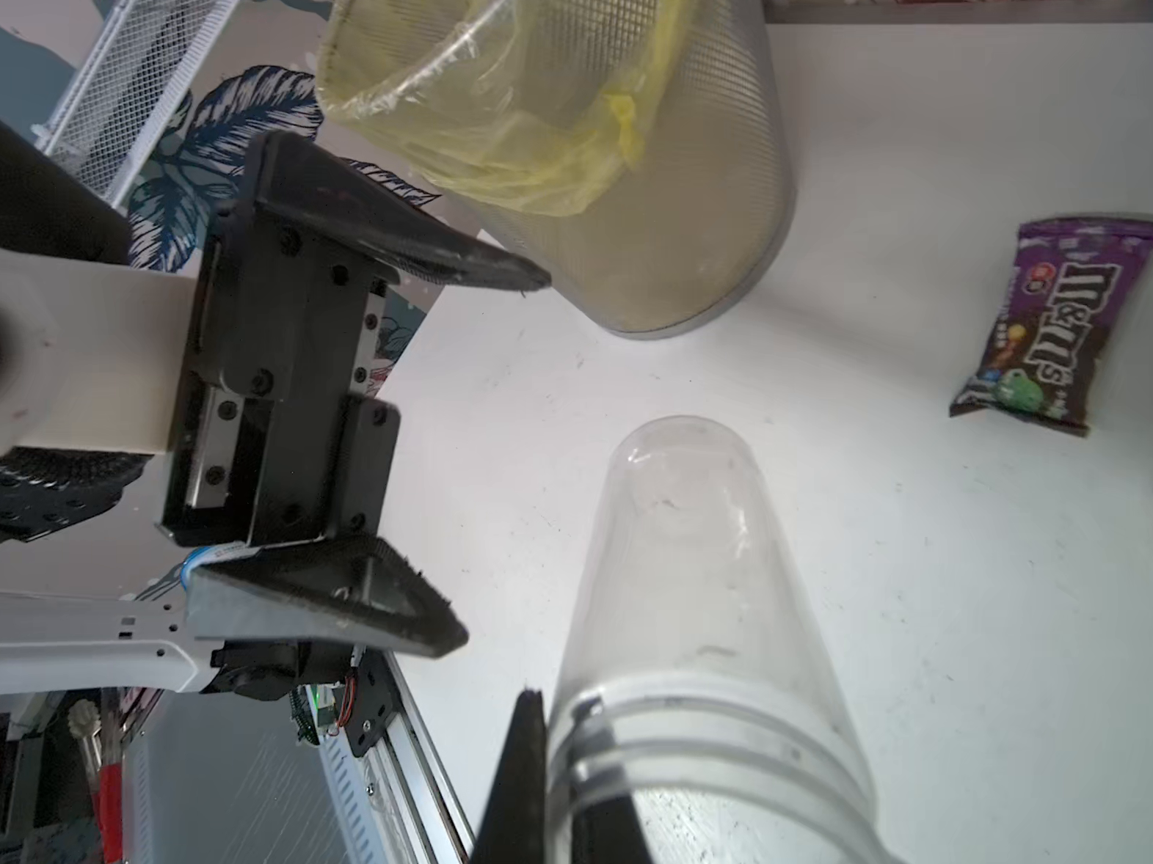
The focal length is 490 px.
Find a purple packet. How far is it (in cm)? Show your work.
Location: (1055, 323)
Edge pixels: (1022, 420), (1103, 213)
Size in the image = sqrt((1103 - 1022)^2 + (420 - 213)^2) = 222 px
Physical size ≈ 12.2 cm
Depth = focal length * physical size / size in the image = 490 * 12.2 / 222 = 26.9 cm
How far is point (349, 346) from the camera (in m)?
0.177
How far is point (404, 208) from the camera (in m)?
0.133
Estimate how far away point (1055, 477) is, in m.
0.268
